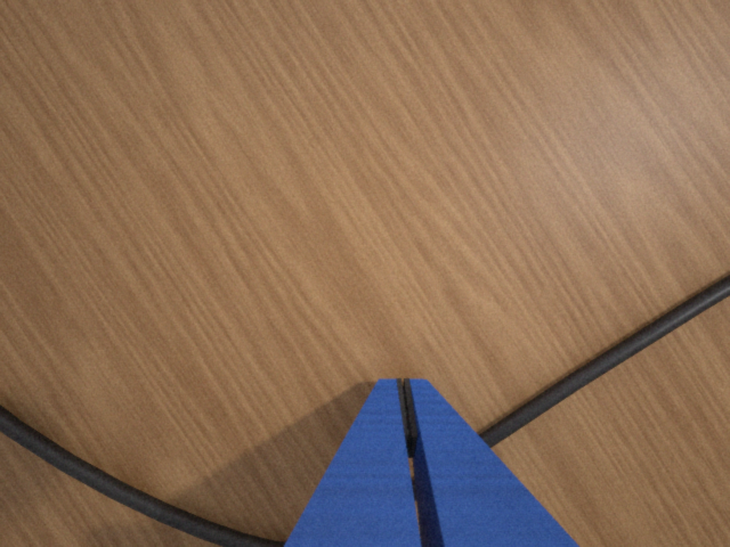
Find the depth of the surface at <705, 213>. Reply in plain English. As far as I can tell, the surface at <705, 213> is 12.7 centimeters from the camera.
In the actual world, the surface at <21, 25> is how far from the surface at <642, 34>? Reply in plain English. Measured in 3D, the distance from the surface at <21, 25> to the surface at <642, 34> is 23.5 centimeters.
Roughly how far is the surface at <705, 213> from the surface at <711, 300> in the actual scene? Reply in plain English. In the real scene, the surface at <705, 213> and the surface at <711, 300> are separated by 3.3 centimeters, point to point.
